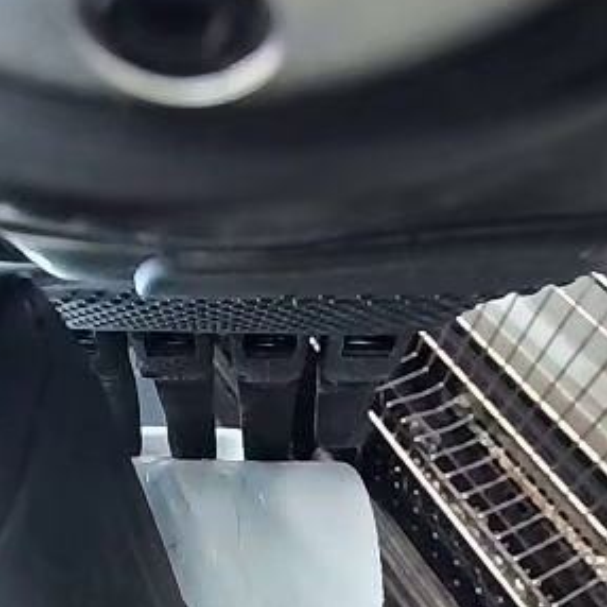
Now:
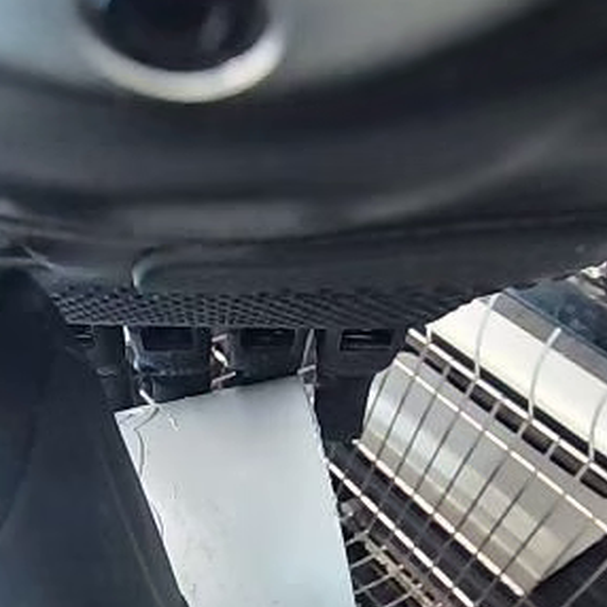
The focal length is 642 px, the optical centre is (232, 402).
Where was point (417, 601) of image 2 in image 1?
[533, 502]
